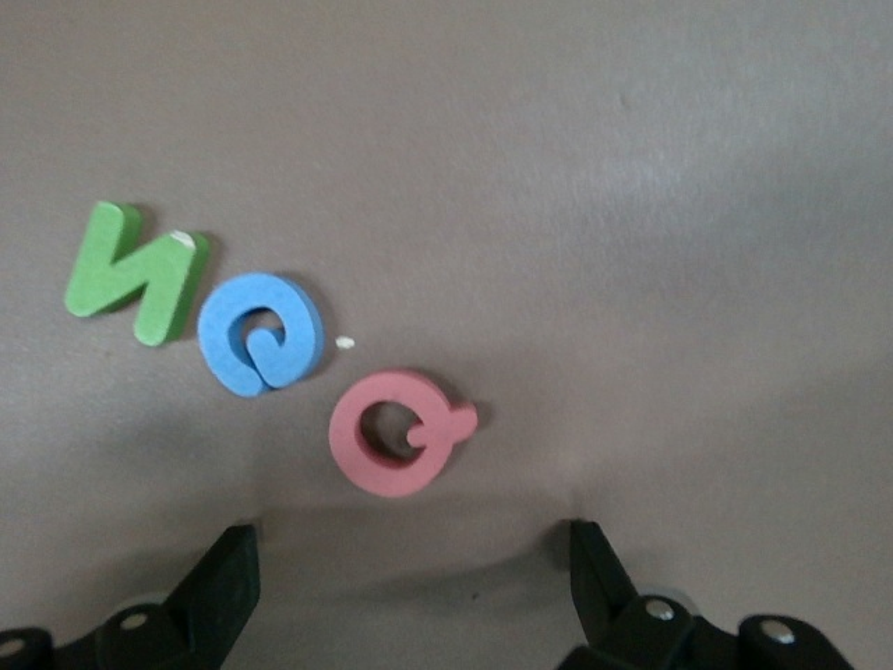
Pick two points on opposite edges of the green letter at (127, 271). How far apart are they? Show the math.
True span: about 3.1 cm
Endpoints: (78, 255), (194, 294)
Span in pixels = sqrt((194 - 78)^2 + (294 - 255)^2) = 122 px
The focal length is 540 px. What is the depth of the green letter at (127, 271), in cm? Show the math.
Distance = focal length * true span / span in pixels = 540 * 3.1 / 122 = 13.7 cm
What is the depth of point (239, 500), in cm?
15.2
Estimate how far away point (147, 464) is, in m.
0.153
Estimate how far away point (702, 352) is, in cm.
14.1
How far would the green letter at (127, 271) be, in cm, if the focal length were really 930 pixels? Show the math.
Distance = focal length * true span / span in pixels = 930 * 3.1 / 122 = 23.6 cm
